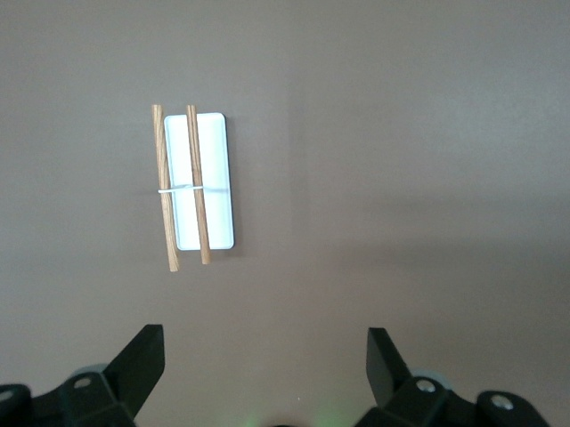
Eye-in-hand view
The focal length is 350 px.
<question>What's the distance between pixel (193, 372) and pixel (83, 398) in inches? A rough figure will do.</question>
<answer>26</answer>
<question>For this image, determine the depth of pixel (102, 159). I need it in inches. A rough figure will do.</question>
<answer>24</answer>
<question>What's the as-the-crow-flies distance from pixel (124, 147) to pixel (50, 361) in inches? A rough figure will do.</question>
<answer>18</answer>
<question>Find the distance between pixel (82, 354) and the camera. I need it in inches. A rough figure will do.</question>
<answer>27</answer>
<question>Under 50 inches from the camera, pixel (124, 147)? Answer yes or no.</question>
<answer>Yes.</answer>
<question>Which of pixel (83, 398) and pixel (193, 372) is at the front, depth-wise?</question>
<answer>pixel (83, 398)</answer>
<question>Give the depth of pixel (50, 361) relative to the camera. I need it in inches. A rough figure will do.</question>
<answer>27</answer>
